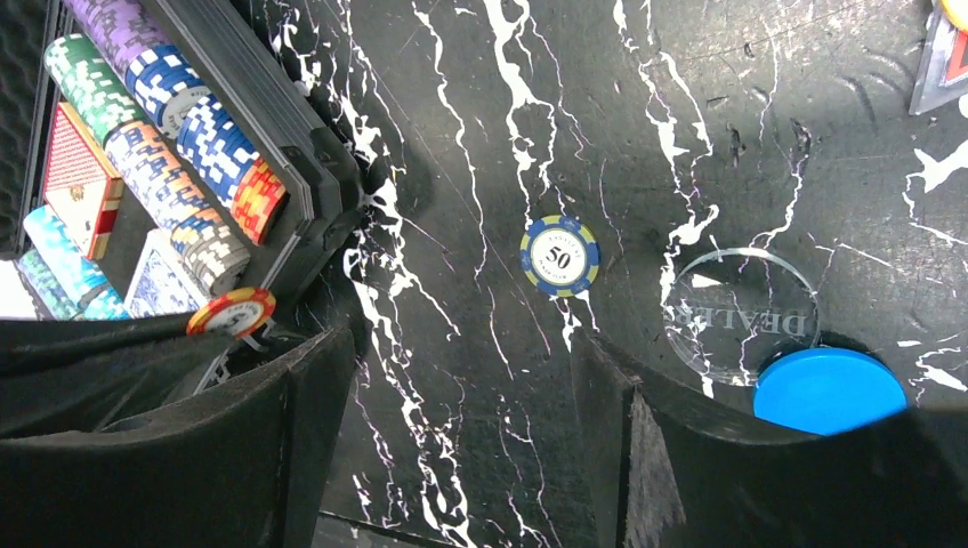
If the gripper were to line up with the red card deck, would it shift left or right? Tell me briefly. Left, that's it.
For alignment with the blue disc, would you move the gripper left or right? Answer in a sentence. Pretty sure it's right.
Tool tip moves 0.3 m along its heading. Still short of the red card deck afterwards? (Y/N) N
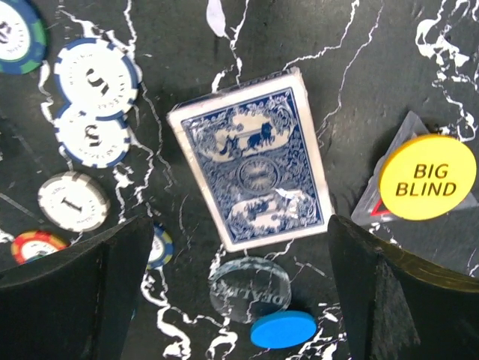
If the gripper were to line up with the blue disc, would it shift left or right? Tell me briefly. Right, that's it.
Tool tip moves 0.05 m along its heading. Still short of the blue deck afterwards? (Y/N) N
